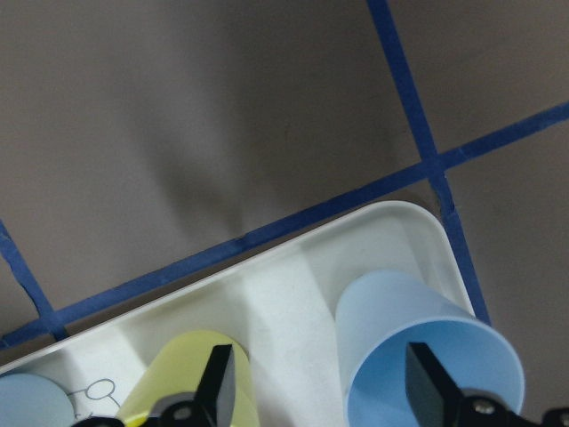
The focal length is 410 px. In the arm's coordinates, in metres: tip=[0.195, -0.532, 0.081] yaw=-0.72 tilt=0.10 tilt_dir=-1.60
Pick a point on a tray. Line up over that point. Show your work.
Tray: at (284, 284)
Going straight down, the gripper lands at: (299, 285)
Gap right in the image ≈ -0.008 m
Gap up in the image ≈ 0.001 m
Image right, in the arm's axes = (cos(yaw), sin(yaw)) = (cos(-0.72), sin(-0.72)) = (0.752, -0.659)
Image up, in the arm's axes = (-sin(yaw), cos(yaw)) = (0.659, 0.752)
Move = gap right × image right + gap up × image up = -0.008 × (0.752, -0.659) + 0.001 × (0.659, 0.752) = (-0.005, 0.006) m
Goal = tip + move = (0.195, -0.532) + (-0.005, 0.006) = (0.190, -0.526) m
Distance to move = √((-0.005)² + 0.006²) = 0.008 m
Already lined up (within 0.02 m)? 0.008 < 0.02, so yes
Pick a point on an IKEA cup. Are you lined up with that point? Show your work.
IKEA cup: at (391, 324)
Going straight down, the gripper lands at: (299, 285)
Gap right in the image ≈ 0.032 m
Gap up in the image ≈ 0.011 m, ignoring height (the point only appears below the landing spot because of the viewpoint)
Image right, in the arm's axes = (cos(yaw), sin(yaw)) = (cos(-0.72), sin(-0.72)) = (0.752, -0.659)
Image up, in the arm's axes = (-sin(yaw), cos(yaw)) = (0.659, 0.752)
Move = gap right × image right + gap up × image up = 0.032 × (0.752, -0.659) + 0.011 × (0.659, 0.752) = (0.031, -0.013) m
Goal = tip + move = (0.195, -0.532) + (0.031, -0.013) = (0.226, -0.545) m
Distance to move = √(0.031² + (-0.013)²) = 0.034 m
Lined up (within 0.02 m)? 0.034 ≥ 0.02, so no
